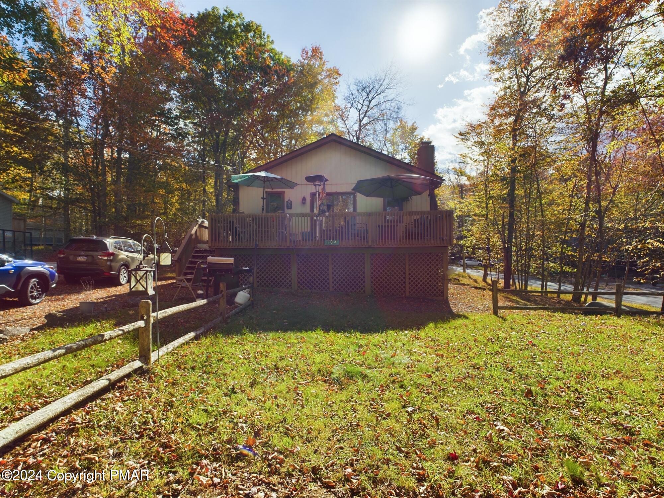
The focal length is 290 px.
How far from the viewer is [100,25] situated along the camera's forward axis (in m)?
10.2

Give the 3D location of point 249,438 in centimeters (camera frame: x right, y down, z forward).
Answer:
(-85, 195, 302)

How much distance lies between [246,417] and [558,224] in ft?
60.4

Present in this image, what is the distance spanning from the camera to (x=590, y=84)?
12.1 m

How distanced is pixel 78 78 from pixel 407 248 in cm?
2074

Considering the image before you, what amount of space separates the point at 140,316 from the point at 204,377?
4.35 feet

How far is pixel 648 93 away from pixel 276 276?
13812 millimetres

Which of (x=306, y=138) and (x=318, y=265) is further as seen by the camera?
(x=306, y=138)

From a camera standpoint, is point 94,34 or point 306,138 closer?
point 94,34

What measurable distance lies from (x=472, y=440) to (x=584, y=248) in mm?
16316

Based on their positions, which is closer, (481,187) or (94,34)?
(94,34)

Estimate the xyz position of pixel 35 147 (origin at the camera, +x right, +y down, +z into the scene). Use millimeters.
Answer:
(-17209, -5897, 17000)

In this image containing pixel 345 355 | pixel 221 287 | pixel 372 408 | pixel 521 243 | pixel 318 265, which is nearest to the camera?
pixel 372 408

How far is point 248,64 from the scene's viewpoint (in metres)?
22.9

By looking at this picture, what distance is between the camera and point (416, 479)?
8.50 feet

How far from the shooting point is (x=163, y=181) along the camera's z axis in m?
21.3

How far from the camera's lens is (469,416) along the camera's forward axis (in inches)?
138

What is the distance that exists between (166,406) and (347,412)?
2.20 m

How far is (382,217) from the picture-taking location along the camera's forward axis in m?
11.1

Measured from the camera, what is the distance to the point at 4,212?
21.3 m

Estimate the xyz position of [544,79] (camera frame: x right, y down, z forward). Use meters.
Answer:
(10.28, -8.19, 14.21)

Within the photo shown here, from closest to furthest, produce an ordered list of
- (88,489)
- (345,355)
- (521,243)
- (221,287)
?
(88,489) < (345,355) < (221,287) < (521,243)

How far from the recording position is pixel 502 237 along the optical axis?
63.8 ft
